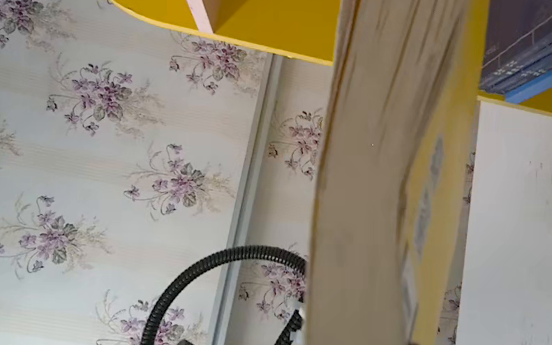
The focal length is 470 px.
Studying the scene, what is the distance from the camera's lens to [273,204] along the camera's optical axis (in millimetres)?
863

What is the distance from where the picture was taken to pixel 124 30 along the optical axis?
88.6 centimetres

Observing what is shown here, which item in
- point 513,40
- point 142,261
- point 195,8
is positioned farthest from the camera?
point 142,261

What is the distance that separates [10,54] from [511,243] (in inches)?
34.40

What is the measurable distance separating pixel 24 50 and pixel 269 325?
61.8cm

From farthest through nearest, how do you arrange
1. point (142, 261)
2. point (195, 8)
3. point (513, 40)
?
point (142, 261), point (195, 8), point (513, 40)

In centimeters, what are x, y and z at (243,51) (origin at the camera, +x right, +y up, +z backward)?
(-5.5, 21.5, -88.0)

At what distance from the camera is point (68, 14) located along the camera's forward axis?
35.00 inches

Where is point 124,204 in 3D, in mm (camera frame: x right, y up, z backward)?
(-248, -44, -870)

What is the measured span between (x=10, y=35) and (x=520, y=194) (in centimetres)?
88.0

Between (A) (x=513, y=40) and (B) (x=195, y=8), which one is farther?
(B) (x=195, y=8)

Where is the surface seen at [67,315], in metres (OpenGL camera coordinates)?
(-0.322, -0.205, -0.859)

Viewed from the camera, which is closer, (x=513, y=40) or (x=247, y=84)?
(x=513, y=40)

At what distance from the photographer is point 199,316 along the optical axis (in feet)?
2.796

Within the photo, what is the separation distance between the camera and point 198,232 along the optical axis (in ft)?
2.834

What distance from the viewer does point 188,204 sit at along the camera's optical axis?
86.8cm

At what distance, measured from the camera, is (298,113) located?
0.872 meters

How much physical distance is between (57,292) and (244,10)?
0.643 meters

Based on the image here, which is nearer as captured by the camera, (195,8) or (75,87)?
(195,8)

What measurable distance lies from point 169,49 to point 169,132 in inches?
5.67

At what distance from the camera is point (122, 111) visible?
34.60 inches

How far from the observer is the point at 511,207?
2.079 feet

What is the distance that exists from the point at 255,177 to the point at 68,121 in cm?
33.7
